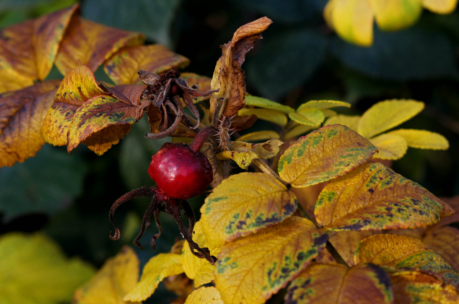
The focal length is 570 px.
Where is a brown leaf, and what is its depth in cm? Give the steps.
Location: (233, 71)
Edge pixels: (214, 125), (256, 20)
Span in the image = √((256 − 214)² + (125 − 20)²) = 113 px
True span ≈ 3.7 cm
Depth = focal length × true span ÷ span in the image = 570 × 3.7 ÷ 113 = 18.7 cm
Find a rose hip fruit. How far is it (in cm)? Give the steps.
Location: (180, 171)
Edge pixels: (151, 158), (209, 183)
Span in the image = √((209 − 151)² + (183 − 158)²) = 63 px
True span ≈ 2.0 cm
Depth = focal length × true span ÷ span in the image = 570 × 2.0 ÷ 63 = 18.1 cm
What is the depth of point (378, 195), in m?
0.179
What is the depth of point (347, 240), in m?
0.221
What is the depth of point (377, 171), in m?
0.183
